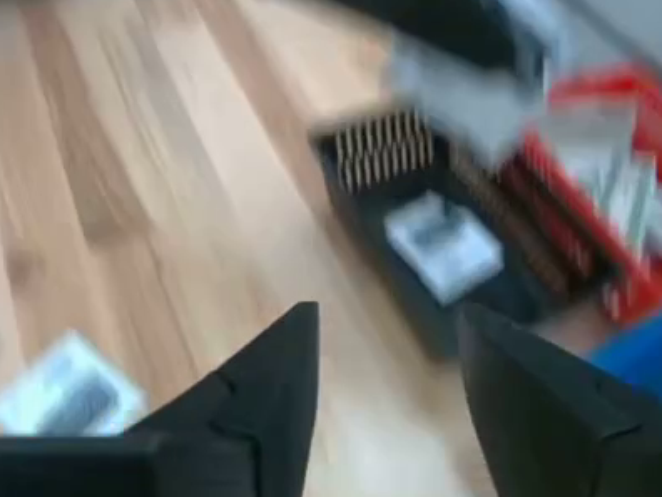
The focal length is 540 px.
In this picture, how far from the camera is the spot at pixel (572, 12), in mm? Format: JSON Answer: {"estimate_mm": 1968}
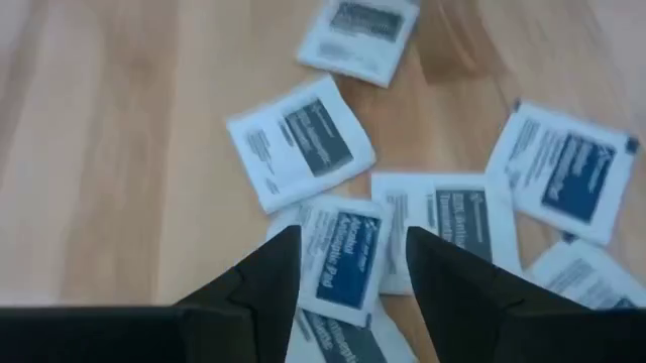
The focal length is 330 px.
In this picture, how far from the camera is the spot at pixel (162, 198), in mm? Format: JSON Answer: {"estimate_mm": 152}
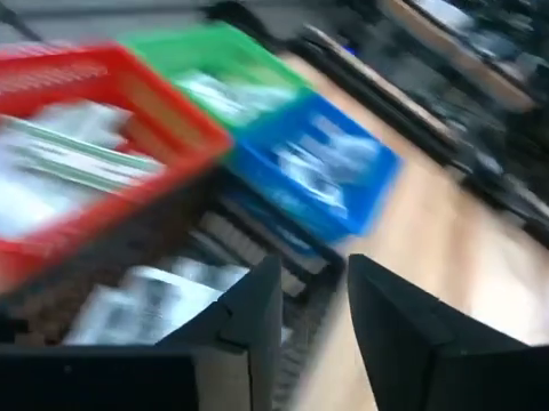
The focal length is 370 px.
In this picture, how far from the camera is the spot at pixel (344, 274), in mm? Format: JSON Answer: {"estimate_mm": 221}
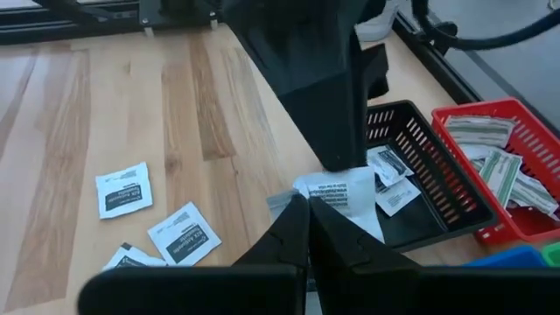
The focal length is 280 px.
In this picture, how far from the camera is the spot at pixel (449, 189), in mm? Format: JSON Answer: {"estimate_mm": 283}
